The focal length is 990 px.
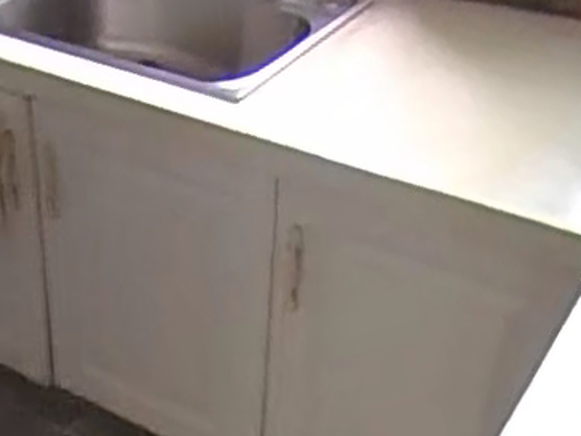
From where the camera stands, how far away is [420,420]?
1407 millimetres

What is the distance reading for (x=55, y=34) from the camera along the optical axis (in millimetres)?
1605

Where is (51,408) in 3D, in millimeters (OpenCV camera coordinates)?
(-432, 346, 1773)

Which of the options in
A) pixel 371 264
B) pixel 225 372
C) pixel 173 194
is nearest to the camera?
pixel 371 264

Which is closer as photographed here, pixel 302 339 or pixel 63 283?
pixel 302 339

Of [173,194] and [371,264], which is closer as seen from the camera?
[371,264]

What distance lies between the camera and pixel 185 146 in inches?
52.94

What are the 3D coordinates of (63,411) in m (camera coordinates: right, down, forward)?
(-0.410, 0.351, 1.770)

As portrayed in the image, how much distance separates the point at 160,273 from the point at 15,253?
29.6 cm

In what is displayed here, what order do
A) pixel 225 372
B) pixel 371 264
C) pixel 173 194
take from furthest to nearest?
pixel 225 372 → pixel 173 194 → pixel 371 264

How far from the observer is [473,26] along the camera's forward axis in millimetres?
1448

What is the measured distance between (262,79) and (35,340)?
0.734 metres

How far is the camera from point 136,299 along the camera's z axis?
1632mm

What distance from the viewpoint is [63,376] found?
1.768 m

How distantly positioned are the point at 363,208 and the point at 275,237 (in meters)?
0.186

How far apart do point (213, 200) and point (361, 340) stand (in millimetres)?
277

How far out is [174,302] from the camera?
1595mm

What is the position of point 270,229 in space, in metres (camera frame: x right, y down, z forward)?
(-0.029, 0.015, 1.366)

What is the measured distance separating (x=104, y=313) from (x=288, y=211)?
1.683 feet

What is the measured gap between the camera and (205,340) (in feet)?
5.232

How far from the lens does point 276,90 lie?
4.302 feet

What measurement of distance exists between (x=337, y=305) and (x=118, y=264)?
41.6 cm
